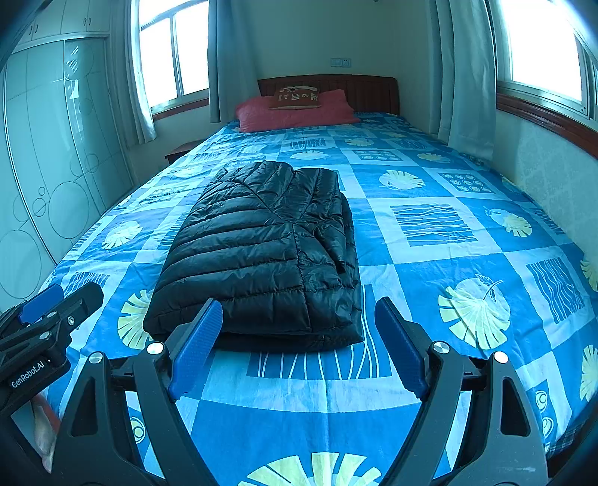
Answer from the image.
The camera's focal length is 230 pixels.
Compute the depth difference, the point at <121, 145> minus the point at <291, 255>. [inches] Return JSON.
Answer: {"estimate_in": 60.9}
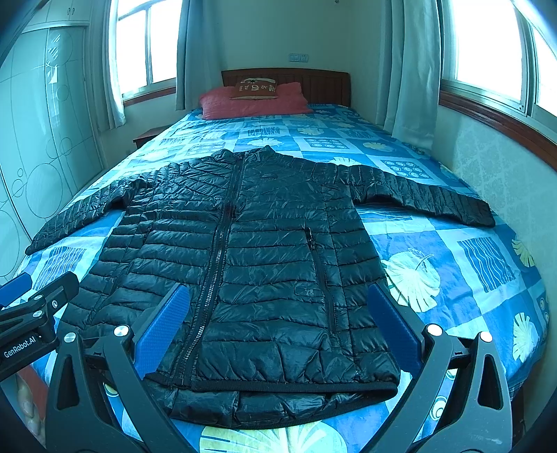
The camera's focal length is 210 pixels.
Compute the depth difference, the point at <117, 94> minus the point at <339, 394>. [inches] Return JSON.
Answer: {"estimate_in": 48.3}
